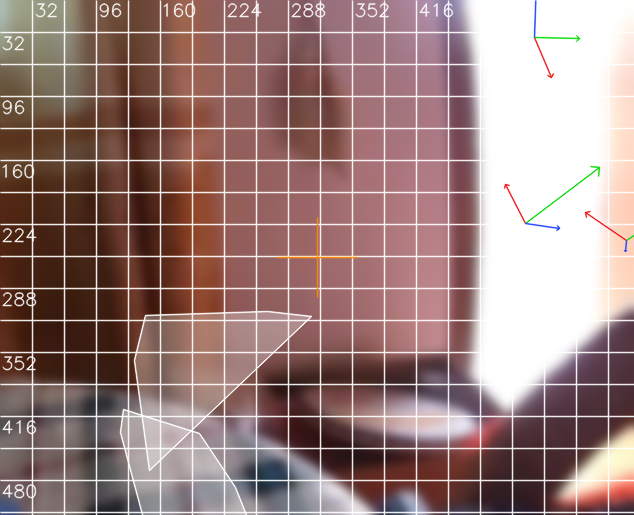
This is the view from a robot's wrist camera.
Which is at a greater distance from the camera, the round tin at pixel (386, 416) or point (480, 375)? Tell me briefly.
Farther: point (480, 375)
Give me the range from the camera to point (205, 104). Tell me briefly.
Approximately 65.1 centimetres.
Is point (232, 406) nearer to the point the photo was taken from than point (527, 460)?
No
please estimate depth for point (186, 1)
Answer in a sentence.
Its depth is about 57.4 centimetres.
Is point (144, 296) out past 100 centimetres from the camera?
No
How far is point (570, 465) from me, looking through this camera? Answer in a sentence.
It's about 38.4 centimetres away.
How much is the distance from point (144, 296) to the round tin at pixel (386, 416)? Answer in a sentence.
That's roughly 35.0 centimetres.
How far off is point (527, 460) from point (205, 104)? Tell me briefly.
roughly 50.0 centimetres
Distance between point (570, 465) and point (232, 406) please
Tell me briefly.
38.6 centimetres
